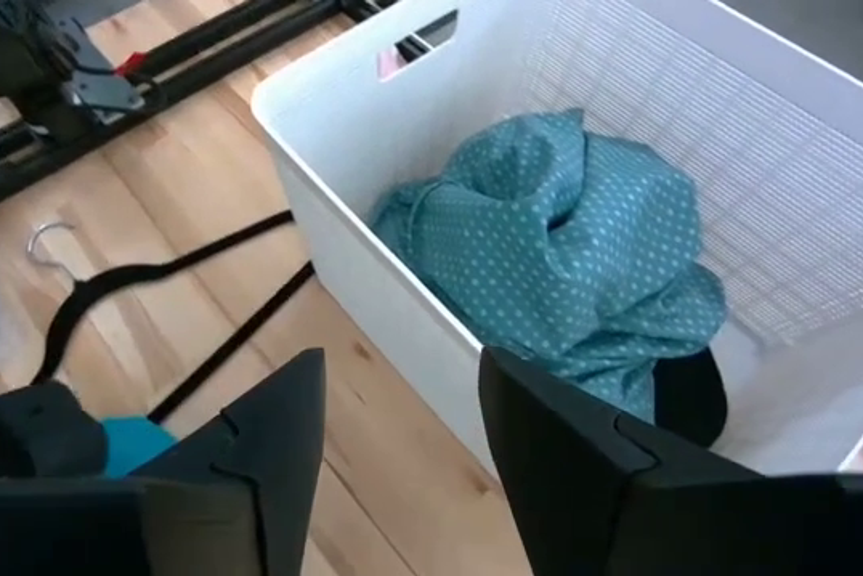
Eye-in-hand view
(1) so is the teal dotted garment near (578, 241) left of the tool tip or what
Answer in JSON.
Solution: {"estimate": false}
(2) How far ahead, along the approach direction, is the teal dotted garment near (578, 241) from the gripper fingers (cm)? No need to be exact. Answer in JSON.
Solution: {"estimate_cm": 18}
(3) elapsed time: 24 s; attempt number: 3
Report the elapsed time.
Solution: 24 s
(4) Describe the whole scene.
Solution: A white basket with a crumpled teal, white-dotted cloth and something black inside sits on a light wooden surface. A black hanger with a metal hook lies to its left, and dark gripper jaws reach in from the bottom of the view. Black rails and other equipment are visible at the upper left.
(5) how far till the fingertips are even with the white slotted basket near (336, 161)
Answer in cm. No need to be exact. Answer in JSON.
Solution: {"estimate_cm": 32}
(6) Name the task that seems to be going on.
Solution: Putting clothes on hangers
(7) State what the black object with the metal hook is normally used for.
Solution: It is normally used for hanging up clothes.
